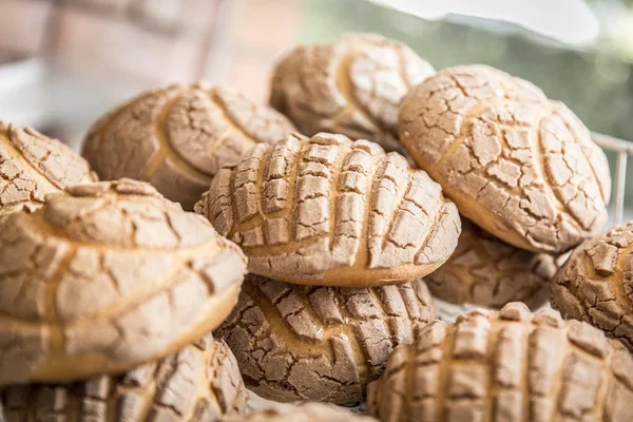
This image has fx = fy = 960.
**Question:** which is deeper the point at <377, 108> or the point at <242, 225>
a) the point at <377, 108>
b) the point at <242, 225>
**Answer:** a

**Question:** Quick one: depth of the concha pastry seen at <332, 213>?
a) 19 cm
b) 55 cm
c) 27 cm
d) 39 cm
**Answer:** d

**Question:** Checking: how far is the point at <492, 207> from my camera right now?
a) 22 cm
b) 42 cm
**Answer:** b

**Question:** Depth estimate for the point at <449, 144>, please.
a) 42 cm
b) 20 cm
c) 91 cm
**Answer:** a

